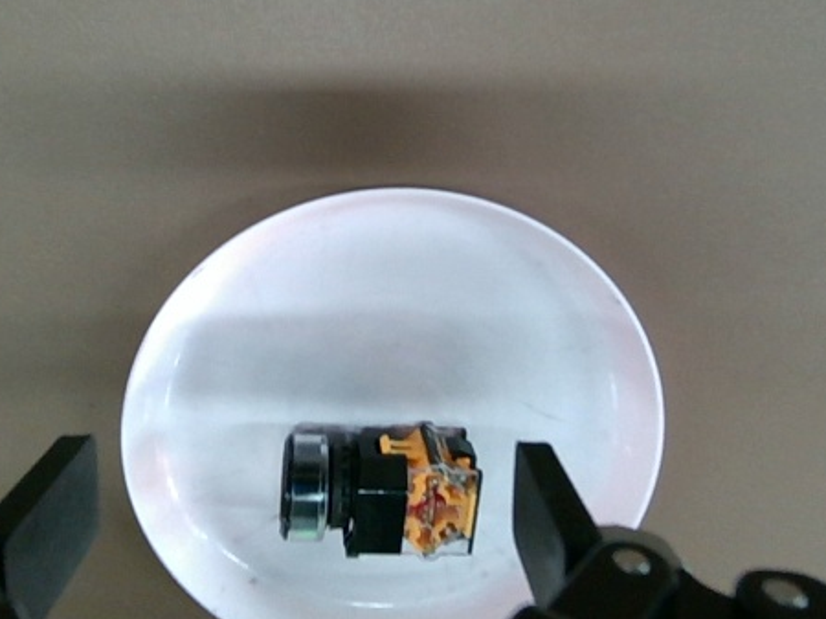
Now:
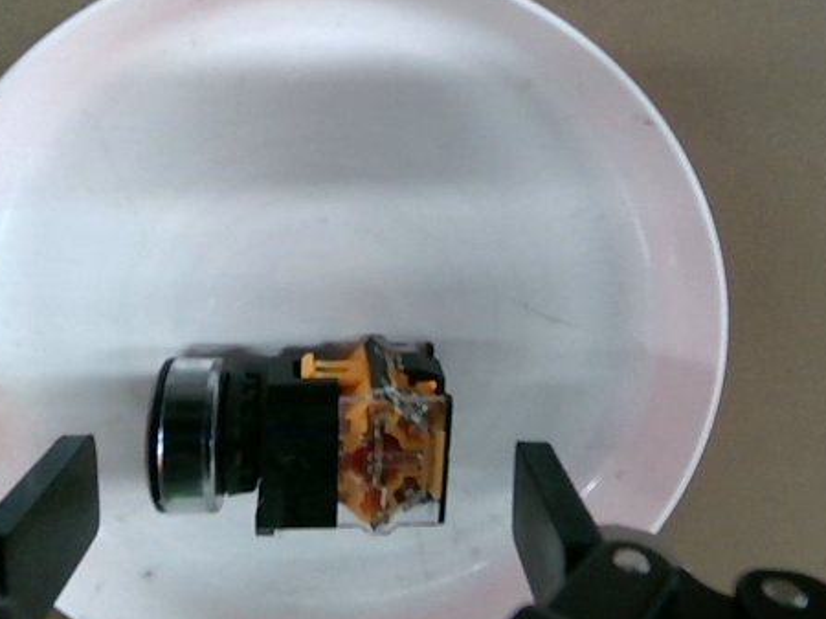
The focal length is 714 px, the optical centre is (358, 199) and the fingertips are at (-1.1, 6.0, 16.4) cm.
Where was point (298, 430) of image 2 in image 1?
[381, 489]
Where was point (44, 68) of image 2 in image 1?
[228, 250]
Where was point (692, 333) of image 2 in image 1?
[640, 433]
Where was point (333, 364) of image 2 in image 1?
[401, 443]
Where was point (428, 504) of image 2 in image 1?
[461, 540]
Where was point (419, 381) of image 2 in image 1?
[458, 457]
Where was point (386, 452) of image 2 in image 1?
[436, 505]
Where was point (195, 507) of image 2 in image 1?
[308, 538]
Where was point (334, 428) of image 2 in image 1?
[404, 489]
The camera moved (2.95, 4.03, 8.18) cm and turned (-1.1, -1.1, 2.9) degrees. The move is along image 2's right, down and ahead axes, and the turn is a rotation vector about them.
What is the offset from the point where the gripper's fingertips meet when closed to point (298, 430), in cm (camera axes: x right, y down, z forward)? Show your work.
Match in image 1: (381, 489)
Lens distortion: small
Without the rotation = (381, 489) rotated by (1.1, 1.1, -2.9) degrees = (409, 472)
Parallax in x = 409 - 298 = 111 px
Pixels from centre = 409 - 358 = 51 px
Depth = (focal length * move right - pixels from centre * move ahead) / parallax = (714 * 2.95 - 51 * 8.18) / 111 = (2106.3 - 417.18) / 111 = 1689.12 / 111 = 15.2 cm
Right of the camera = (x - centre x) * depth / focal length = (298 - 358) * 15.2 / 714 = -1.3 cm
Down from the camera = (y - centre y) * depth / focal length = (430 - 199) * 15.2 / 714 = 4.9 cm
From the fingertips = (right, down, depth) - fingertips = (-1.3, 4.9, 15.2) - (-1.1, 6.0, 16.4) = (-0.2, -1.1, -1.2) cm
Would closing now pinch that exact spot? maybe
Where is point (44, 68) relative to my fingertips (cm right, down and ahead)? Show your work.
Match in image 1: (228, 250)
Lens distortion: small
Without the rotation = (228, 250) rotated by (1.1, 1.1, -2.9) degrees = (245, 242)
Parallax in x = 245 - 44 = 201 px
Pixels from centre = 245 - 358 = -113 px
Depth = (focal length * move right - pixels from centre * move ahead) / parallax = (714 * 2.95 - (-113) * 8.18) / 201 = (2106.3 - (-924.34)) / 201 = 3030.64 / 201 = 15.1 cm
Right of the camera = (x - centre x) * depth / focal length = (44 - 358) * 15.1 / 714 = -6.6 cm
Down from the camera = (y - centre y) * depth / focal length = (68 - 199) * 15.1 / 714 = -2.8 cm
From the fingertips = (right, down, depth) - fingertips = (-6.6, -2.8, 15.1) - (-1.1, 6.0, 16.4) = (-5.5, -8.8, -1.3) cm
Would closing now pinch that exact spot? no
